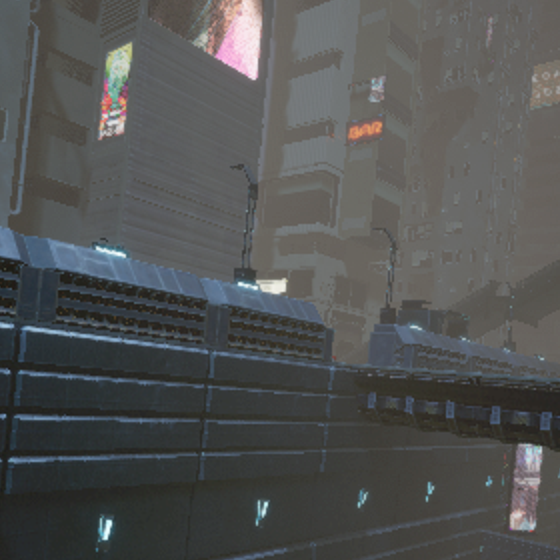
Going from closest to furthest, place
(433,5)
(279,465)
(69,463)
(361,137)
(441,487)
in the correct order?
(69,463), (279,465), (441,487), (361,137), (433,5)

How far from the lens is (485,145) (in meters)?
72.5

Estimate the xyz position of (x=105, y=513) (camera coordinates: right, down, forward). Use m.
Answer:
(-4.24, 5.66, 14.51)

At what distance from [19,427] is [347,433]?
1319 cm

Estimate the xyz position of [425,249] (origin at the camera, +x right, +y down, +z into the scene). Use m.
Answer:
(14.61, -2.82, 73.91)

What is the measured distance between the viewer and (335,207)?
59712mm

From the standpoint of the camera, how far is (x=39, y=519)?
42.7 ft

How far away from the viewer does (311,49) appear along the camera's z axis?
61252 millimetres

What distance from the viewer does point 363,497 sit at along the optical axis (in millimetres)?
23973

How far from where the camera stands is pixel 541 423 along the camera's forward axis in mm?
19780

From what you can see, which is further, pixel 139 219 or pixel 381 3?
pixel 381 3

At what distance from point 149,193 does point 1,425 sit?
19.6 m

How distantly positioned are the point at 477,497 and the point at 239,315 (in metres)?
19.8

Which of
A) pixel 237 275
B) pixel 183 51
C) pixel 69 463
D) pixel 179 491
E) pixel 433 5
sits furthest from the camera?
pixel 433 5

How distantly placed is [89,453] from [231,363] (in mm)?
5198

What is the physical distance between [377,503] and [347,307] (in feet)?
118

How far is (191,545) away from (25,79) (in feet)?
69.1

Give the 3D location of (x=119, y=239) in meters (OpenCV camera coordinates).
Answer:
(-7.42, -1.83, 28.69)

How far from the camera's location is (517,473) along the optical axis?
37.1 metres

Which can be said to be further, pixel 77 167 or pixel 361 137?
pixel 361 137

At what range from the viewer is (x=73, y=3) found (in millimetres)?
31491

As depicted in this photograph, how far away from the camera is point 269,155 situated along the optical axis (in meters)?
62.0

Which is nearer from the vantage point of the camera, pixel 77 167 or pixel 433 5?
pixel 77 167
